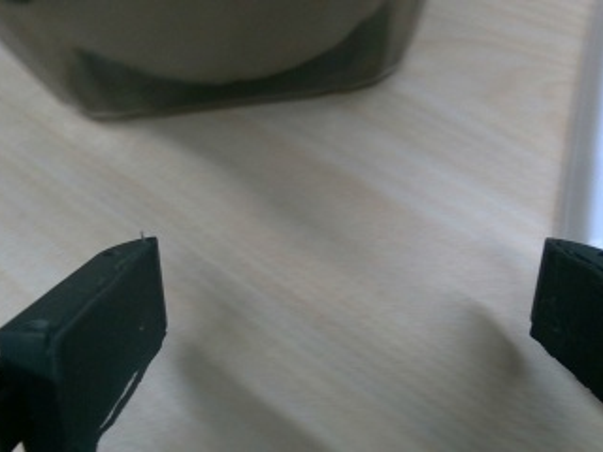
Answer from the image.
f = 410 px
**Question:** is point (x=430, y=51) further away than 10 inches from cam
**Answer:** No.

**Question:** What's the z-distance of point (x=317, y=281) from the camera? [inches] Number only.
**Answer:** 4.5

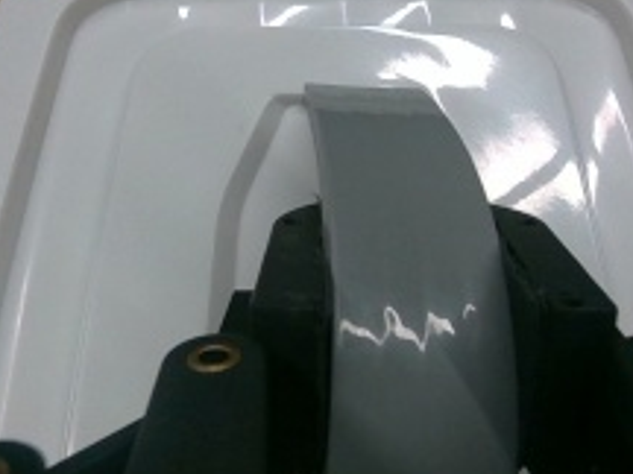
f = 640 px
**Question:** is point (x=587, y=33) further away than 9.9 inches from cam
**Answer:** No.

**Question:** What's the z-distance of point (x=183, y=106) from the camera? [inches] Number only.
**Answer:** 5.9

